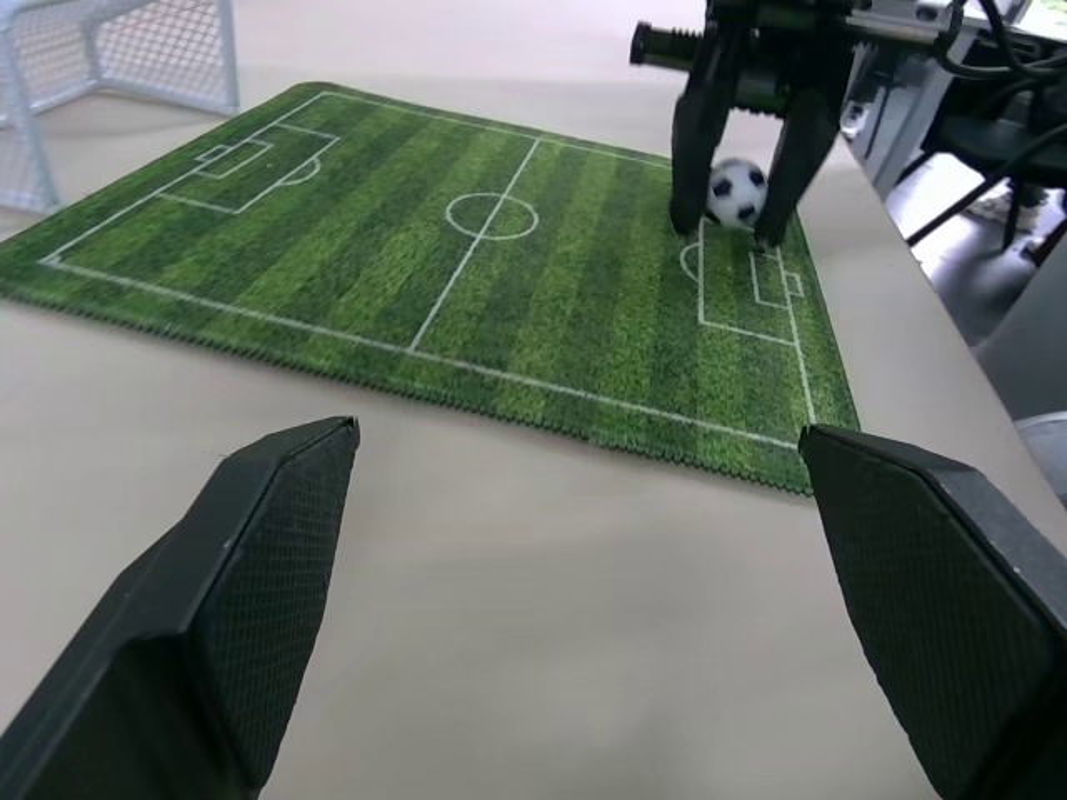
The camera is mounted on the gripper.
Query: Before I do anything, I need to know how wide the ball is.
Result: ~1.9 cm
Query: Can you tell how far the ball is from the camera?
Result: ~22.6 cm
